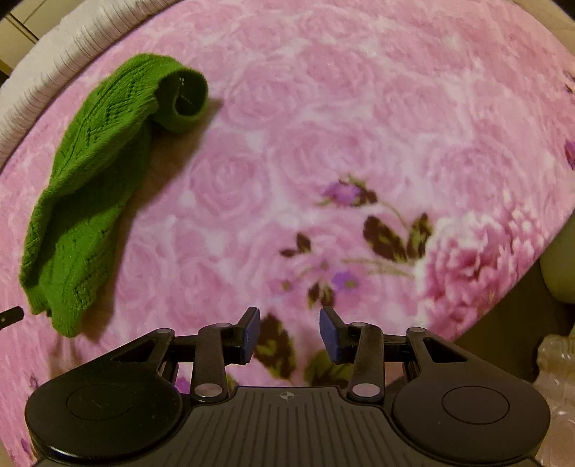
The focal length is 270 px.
<question>Let me check the distance from the pink blanket at (323, 108) to pixel (112, 198).
Options: 283 millimetres | 143 millimetres | 72 millimetres | 559 millimetres</question>
<answer>283 millimetres</answer>
<question>How far is the pink blanket at (323, 108) from where the picture was taken?
Options: 285 millimetres | 141 millimetres | 70 millimetres</question>
<answer>285 millimetres</answer>
<question>Which one is more distant from the lens: pixel (238, 73) or pixel (416, 326)?
Options: pixel (238, 73) | pixel (416, 326)</question>
<answer>pixel (238, 73)</answer>
